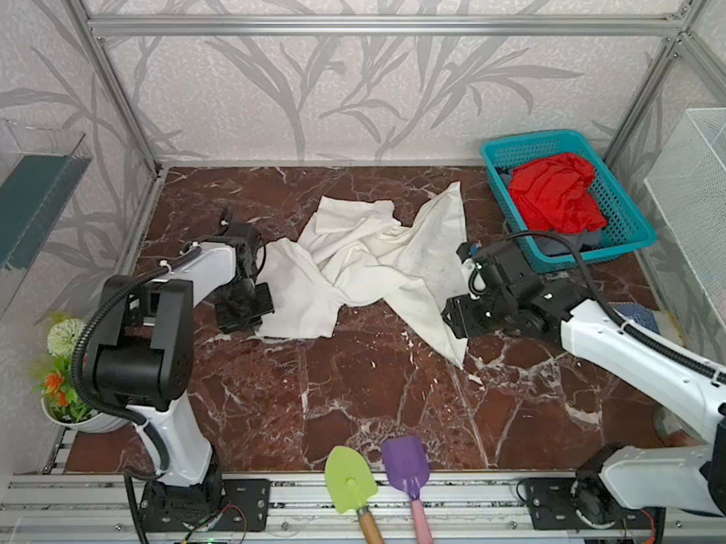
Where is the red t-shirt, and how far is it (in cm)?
(550, 196), 103.1 cm
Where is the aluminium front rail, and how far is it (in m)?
(24, 506), 0.763 m
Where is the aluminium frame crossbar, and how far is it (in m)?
(635, 26), 0.974 m
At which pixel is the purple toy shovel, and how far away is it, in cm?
(406, 458), 79.0 cm
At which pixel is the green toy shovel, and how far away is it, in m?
(350, 487), 0.763 m
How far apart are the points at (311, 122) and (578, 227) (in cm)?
65.9
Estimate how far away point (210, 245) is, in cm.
70.5
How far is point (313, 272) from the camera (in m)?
0.986
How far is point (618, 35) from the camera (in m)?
1.018
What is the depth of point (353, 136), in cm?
122.8
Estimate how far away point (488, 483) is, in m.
0.785
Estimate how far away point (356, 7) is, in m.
0.970
